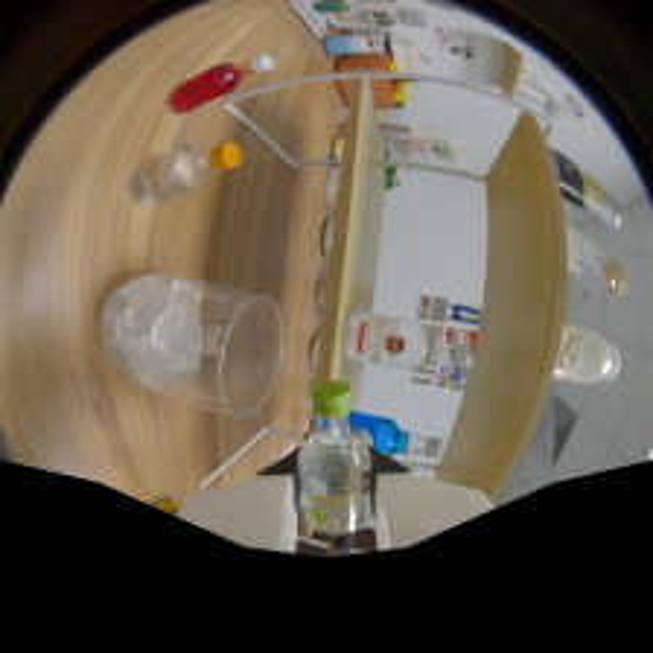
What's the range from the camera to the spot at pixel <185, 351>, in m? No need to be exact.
Approx. 0.10 metres.

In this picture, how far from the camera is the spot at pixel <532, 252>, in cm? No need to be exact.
Approx. 16 centimetres.

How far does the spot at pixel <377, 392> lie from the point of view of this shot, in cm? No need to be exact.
Approx. 206 centimetres.

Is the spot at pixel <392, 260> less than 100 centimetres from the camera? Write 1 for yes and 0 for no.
0

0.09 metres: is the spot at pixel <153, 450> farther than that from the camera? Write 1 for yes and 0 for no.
1

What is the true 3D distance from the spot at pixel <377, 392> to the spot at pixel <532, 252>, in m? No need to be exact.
Approx. 2.00 metres.

